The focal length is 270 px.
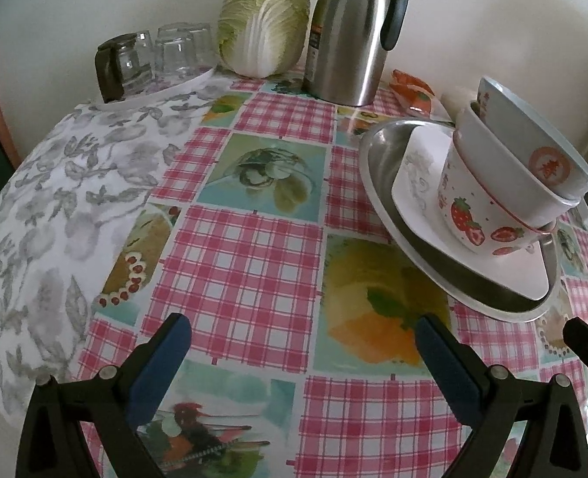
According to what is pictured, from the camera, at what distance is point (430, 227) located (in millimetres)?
182

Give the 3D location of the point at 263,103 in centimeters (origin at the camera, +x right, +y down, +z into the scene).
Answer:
(-4.5, -19.3, 34.6)

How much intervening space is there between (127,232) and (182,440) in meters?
0.178

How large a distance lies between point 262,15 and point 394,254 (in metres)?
0.370

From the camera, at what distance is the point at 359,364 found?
0.546 ft

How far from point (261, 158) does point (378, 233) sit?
0.479ft

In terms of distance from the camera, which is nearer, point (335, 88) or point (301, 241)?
point (301, 241)

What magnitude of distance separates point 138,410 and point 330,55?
0.427 m

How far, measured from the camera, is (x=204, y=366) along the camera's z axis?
156 mm

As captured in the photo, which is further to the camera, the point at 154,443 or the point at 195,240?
the point at 195,240

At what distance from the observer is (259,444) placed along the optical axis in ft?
0.423

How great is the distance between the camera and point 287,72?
444 mm

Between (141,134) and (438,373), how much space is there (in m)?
0.384

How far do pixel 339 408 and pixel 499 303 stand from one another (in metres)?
0.130

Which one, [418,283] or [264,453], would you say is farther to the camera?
[418,283]

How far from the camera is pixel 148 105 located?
1.118 feet

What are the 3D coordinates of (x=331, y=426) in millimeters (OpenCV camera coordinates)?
(23, 121, 139)

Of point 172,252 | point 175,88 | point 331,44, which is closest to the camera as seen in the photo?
point 172,252

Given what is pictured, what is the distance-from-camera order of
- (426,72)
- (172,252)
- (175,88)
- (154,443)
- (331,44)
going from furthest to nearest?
(426,72) > (175,88) > (331,44) > (172,252) > (154,443)

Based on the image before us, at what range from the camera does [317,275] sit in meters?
0.205

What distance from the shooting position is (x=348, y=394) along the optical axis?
153mm

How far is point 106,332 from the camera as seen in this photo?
0.157 m

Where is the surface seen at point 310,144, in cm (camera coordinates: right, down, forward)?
(1.9, -11.1, 29.9)
